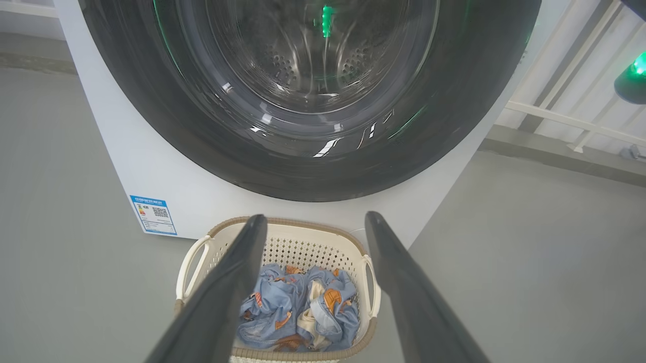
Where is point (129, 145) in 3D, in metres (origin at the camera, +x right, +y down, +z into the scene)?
(-0.302, -0.048, 0.384)

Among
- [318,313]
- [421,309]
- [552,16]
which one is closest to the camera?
[421,309]

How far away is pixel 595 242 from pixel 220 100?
1.225 metres

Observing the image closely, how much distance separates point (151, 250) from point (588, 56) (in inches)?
68.37

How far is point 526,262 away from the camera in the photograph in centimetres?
68.9

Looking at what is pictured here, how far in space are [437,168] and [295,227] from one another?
0.278 meters

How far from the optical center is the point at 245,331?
392 millimetres

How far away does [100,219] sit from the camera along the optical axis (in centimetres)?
54.7

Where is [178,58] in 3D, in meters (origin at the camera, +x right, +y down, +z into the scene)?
(-0.177, -0.146, 0.302)

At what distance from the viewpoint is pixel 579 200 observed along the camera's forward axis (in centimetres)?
100.9

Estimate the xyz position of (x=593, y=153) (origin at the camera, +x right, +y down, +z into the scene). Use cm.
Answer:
(142.5, -12.0, 124.7)

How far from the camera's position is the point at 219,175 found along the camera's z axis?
381 mm

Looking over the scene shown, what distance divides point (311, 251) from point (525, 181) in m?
1.054

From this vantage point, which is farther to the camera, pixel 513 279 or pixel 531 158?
pixel 531 158

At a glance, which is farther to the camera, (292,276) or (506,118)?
(506,118)

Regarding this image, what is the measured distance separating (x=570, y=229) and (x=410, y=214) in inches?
31.37

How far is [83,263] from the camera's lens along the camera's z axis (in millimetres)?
468

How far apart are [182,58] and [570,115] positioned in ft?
5.439

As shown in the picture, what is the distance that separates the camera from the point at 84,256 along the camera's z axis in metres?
0.480

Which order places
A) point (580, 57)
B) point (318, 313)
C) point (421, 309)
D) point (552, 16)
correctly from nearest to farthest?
point (421, 309)
point (552, 16)
point (318, 313)
point (580, 57)

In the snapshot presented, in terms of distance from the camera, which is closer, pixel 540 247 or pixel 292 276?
pixel 292 276

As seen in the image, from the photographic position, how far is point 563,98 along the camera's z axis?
3.761 ft

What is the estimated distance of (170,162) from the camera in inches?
15.87
